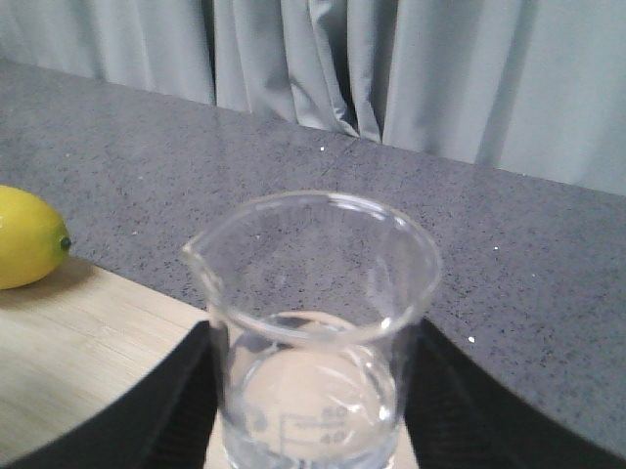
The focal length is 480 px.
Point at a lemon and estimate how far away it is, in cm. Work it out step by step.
Location: (35, 243)
Endpoints: (35, 195), (35, 280)
Size in pixels = 280 − 195 = 85 px
Real size ≈ 5.1 cm
Distance from the camera = focal length × real size ÷ size in pixels = 480 × 5.1 ÷ 85 = 28.8 cm
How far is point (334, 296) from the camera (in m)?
0.121
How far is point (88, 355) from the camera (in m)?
0.266
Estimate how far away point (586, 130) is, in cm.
46.5
